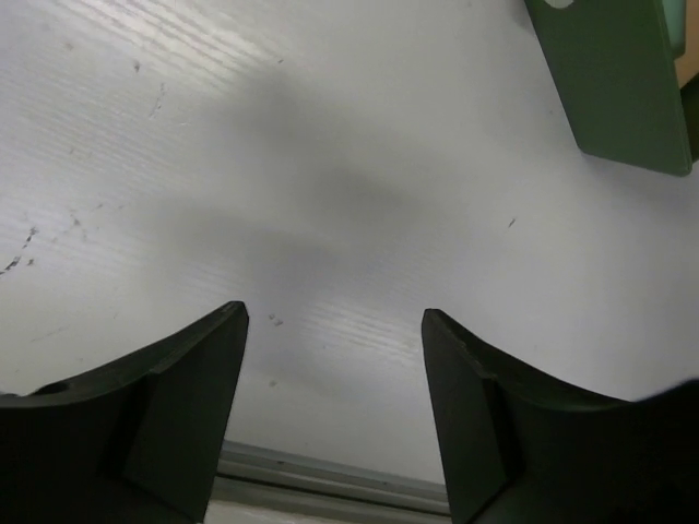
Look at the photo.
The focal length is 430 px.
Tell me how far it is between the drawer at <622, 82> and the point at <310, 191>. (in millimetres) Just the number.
141
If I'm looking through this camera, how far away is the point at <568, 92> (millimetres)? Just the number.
209
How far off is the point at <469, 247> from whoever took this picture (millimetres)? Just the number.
238
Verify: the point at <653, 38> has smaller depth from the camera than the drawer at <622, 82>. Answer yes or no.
Yes.
